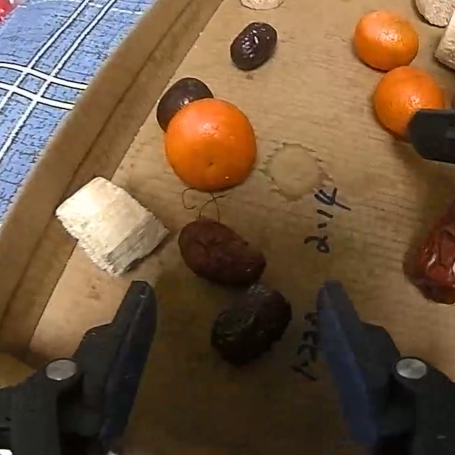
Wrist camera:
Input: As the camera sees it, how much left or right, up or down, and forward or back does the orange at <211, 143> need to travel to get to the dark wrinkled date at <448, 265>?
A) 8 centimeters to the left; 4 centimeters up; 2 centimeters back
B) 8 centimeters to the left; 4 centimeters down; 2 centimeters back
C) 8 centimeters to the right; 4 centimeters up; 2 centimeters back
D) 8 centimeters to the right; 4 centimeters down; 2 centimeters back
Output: D)
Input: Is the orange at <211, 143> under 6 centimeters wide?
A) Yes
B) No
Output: A)
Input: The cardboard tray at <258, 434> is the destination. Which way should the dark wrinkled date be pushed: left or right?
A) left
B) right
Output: A)
